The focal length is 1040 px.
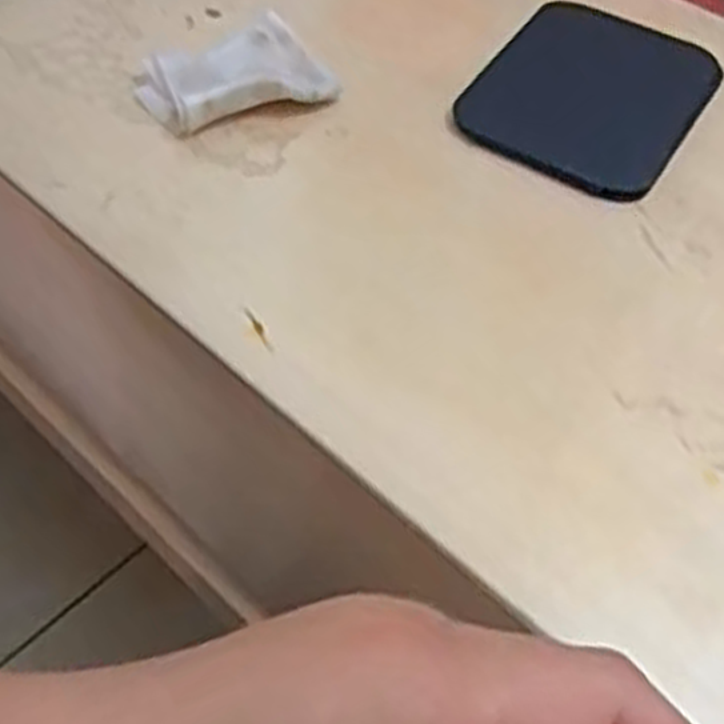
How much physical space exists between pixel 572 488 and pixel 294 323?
0.13 m

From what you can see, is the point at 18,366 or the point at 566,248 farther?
the point at 18,366

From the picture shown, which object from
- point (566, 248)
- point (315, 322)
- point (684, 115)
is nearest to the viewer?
point (315, 322)

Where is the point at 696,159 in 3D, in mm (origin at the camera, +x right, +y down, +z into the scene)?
(177, -109, 554)

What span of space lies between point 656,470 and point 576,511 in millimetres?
40

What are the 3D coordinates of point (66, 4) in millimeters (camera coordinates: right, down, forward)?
(-179, -215, 593)

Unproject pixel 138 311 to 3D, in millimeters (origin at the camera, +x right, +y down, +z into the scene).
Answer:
(-103, -24, 475)

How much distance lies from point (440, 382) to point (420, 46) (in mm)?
250

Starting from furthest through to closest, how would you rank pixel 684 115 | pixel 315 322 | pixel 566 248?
1. pixel 684 115
2. pixel 566 248
3. pixel 315 322

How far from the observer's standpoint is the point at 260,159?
20.59 inches

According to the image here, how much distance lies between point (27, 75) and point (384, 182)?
206mm

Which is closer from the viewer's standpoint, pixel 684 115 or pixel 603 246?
pixel 603 246

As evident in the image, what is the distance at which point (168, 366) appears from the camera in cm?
47.5

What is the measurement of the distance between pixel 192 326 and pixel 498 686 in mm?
284

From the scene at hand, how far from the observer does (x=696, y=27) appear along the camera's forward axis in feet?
2.11

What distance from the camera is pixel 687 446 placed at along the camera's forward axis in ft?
1.42

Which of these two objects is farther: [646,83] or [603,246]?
[646,83]

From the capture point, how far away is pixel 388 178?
0.52 m

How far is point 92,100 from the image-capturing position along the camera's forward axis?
21.13 inches

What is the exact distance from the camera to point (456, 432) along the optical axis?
424mm

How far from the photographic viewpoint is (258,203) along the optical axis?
498mm

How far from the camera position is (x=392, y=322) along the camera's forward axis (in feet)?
1.51

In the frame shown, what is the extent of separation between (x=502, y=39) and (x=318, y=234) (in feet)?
0.68
